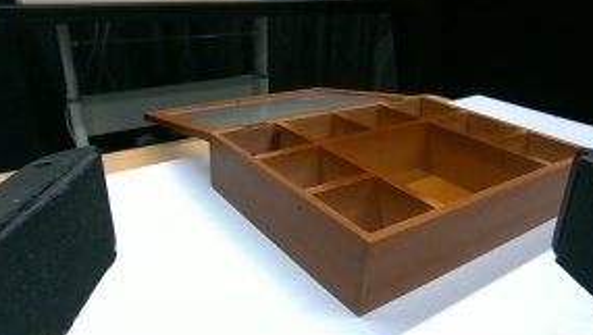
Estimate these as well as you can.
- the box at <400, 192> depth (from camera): 29.5cm
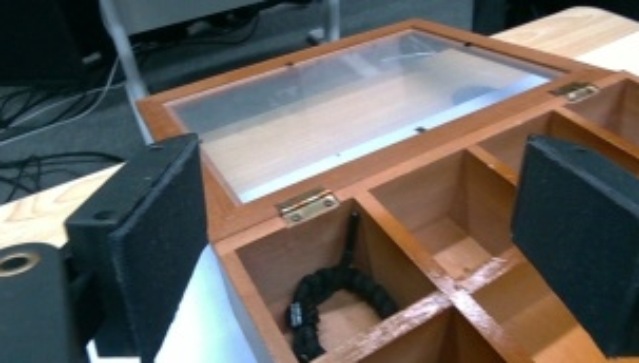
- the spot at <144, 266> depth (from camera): 8.1cm
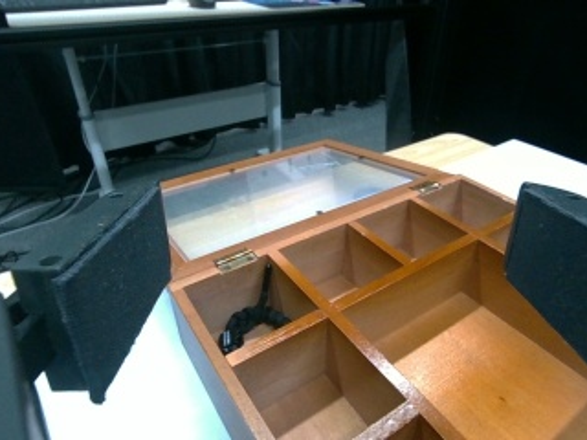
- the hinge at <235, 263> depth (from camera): 25.1cm
